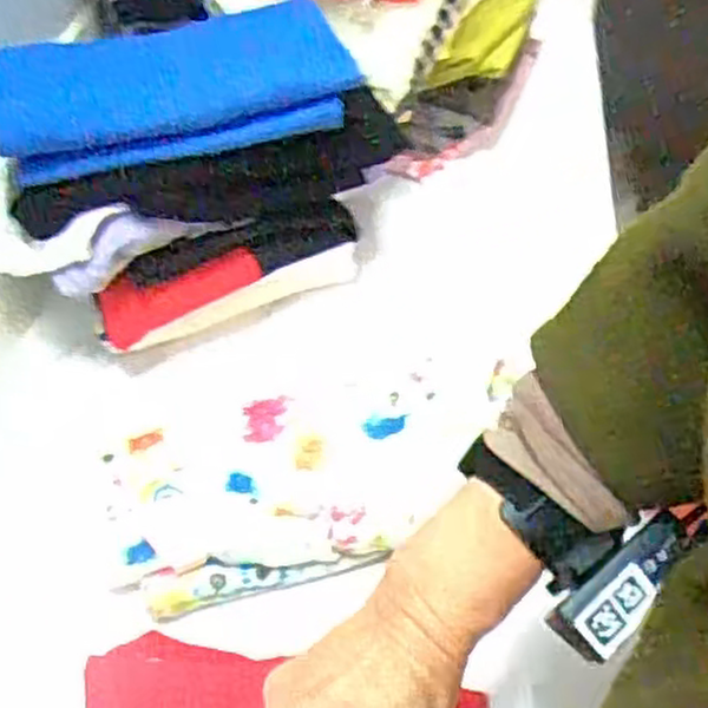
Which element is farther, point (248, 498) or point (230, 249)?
point (230, 249)

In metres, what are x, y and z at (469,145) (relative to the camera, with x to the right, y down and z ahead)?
(0.115, -0.208, 0.899)

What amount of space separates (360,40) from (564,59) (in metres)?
0.403

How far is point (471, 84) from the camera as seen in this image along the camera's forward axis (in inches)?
33.20

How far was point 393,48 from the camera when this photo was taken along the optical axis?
0.769m

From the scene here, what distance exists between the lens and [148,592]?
1.832ft

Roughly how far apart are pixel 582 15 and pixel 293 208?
536mm

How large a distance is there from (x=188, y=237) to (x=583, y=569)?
0.400 metres

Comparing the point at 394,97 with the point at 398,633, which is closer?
the point at 398,633

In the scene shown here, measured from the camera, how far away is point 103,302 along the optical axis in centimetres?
68.9

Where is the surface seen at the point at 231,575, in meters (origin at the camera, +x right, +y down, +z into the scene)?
(-0.076, 0.138, 0.566)

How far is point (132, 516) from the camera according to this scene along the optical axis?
1.912 ft

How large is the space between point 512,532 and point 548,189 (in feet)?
2.671

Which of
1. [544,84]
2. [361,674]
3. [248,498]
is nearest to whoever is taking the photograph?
[361,674]

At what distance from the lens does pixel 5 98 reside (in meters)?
0.620

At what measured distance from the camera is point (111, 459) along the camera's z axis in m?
0.612

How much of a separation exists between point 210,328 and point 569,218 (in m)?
0.598

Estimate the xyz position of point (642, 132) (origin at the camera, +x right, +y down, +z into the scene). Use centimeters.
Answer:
(34.9, -26.7, 109.5)

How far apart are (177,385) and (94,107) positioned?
20.8 centimetres

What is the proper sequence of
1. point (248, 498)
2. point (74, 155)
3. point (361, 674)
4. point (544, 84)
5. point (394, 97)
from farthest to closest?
1. point (544, 84)
2. point (394, 97)
3. point (74, 155)
4. point (248, 498)
5. point (361, 674)

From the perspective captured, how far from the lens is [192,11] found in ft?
2.763

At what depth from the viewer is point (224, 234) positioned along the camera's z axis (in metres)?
0.688

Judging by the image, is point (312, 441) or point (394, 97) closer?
point (312, 441)
